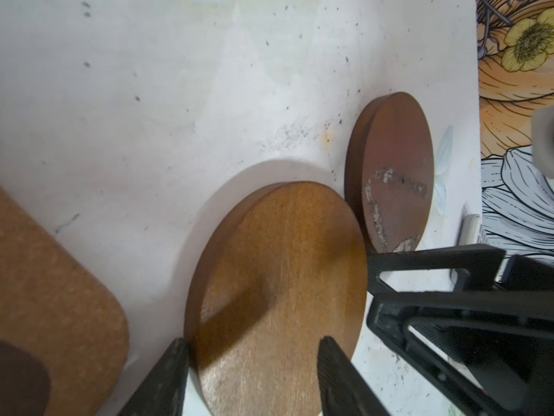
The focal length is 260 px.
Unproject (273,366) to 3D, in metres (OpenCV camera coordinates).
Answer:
(-0.002, 0.063, 0.112)

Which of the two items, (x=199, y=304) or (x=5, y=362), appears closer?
(x=5, y=362)

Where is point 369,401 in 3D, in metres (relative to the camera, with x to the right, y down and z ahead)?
(0.023, 0.045, 0.068)

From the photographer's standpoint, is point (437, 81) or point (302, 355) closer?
point (302, 355)

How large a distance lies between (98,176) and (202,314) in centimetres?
5.3

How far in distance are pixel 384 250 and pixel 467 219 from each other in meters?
0.212

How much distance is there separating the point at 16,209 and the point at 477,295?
0.150 metres

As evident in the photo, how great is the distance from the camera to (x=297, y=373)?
0.401 ft

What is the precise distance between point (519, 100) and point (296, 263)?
1.450 feet

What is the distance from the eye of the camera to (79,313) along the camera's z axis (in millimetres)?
67

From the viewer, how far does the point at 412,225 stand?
200mm

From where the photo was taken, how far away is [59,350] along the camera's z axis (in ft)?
0.211

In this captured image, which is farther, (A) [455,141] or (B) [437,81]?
(A) [455,141]

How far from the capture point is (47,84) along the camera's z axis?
0.211ft

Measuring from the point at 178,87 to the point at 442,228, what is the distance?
286 mm

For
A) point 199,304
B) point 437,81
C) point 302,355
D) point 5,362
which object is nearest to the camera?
point 5,362

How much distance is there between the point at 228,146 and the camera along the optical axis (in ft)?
0.341

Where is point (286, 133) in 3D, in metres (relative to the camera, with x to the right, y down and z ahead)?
(0.004, -0.034, 0.125)

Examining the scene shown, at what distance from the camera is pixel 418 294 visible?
0.111 m

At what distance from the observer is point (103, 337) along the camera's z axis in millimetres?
71

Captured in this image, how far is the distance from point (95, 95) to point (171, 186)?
33mm

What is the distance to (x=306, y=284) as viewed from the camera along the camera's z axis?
123 millimetres

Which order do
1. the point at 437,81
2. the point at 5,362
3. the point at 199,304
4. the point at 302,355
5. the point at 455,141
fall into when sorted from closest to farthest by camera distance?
the point at 5,362 < the point at 199,304 < the point at 302,355 < the point at 437,81 < the point at 455,141
